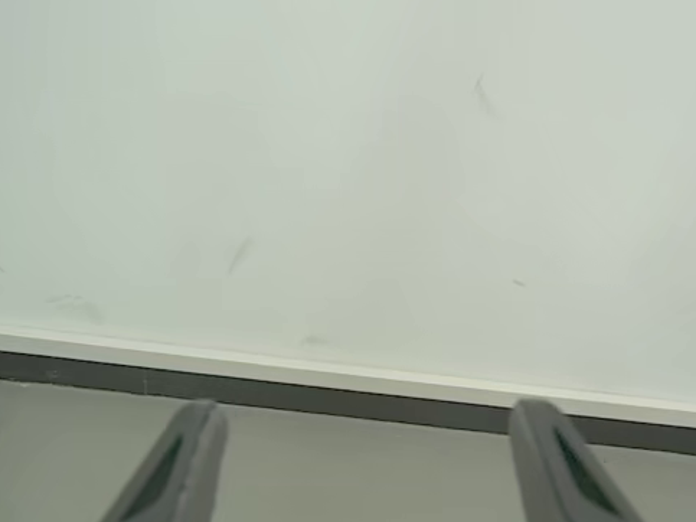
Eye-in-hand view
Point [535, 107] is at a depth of 0.628 m.
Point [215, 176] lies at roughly 0.673 m from the camera.
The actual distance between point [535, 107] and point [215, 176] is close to 0.292 m.
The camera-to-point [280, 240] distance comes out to 0.700 m.
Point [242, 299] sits 0.736 m from the camera.
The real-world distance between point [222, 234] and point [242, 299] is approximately 0.075 m.
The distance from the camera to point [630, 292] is 0.709 m.
